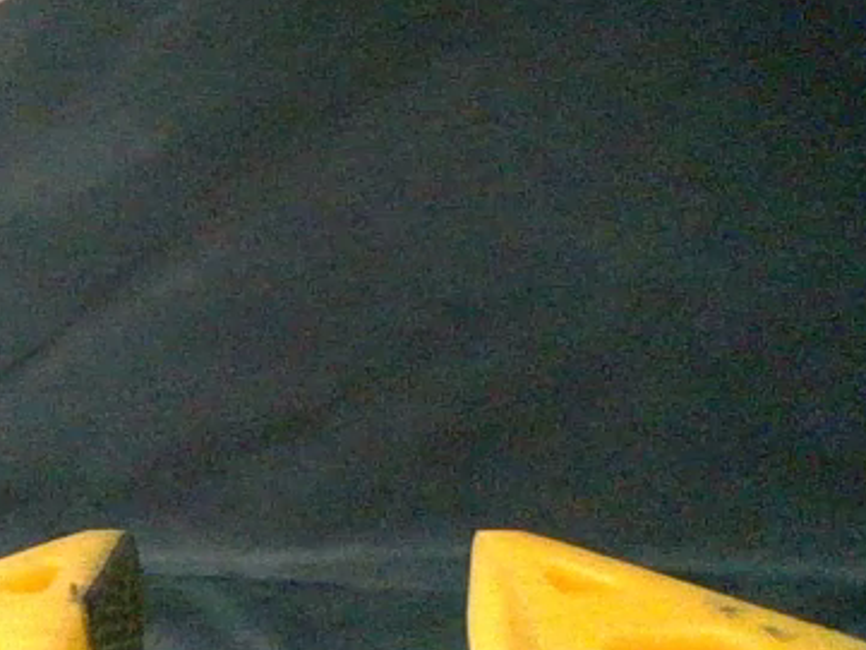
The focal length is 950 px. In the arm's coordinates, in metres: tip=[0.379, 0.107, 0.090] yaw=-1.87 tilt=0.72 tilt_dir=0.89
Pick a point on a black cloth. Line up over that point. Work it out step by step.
Black cloth: pixel (545, 149)
Where the gripper would land: (599, 364)
Offset right in the picture: about -0.010 m
Offset up in the picture: about 0.033 m
Picture right, in the arm's axes = (cos(yaw), sin(yaw)) = (cos(-1.87), sin(-1.87)) = (-0.295, -0.956)
Picture up, in the arm's axes = (-sin(yaw), cos(yaw)) = (0.956, -0.295)
Move = offset right * picture right + offset up * picture up = -0.010 * (-0.295, -0.956) + 0.033 * (0.956, -0.295) = (0.034, 0.000) m
Goal = tip + move = (0.379, 0.107) + (0.034, 0.000) = (0.413, 0.107) m
Distance to move = sqrt(0.034^2 + 0.000^2) = 0.034 m
Lined up to begin with (within 0.02 m)? 0.034 >= 0.02, so no
